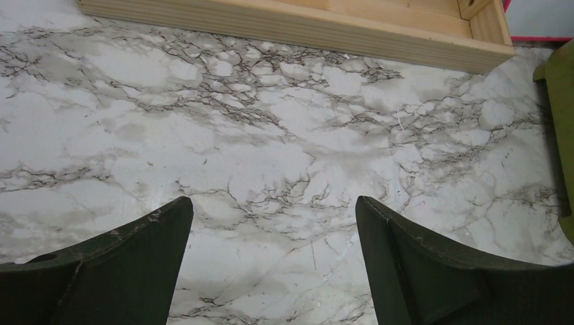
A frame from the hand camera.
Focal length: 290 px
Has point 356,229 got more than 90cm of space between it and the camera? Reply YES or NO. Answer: NO
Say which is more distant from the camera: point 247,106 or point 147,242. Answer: point 247,106
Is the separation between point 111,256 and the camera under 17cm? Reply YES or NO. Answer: YES
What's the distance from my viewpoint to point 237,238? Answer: 30.9cm
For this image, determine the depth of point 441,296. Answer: 6.9cm
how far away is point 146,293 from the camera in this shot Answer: 9.8cm
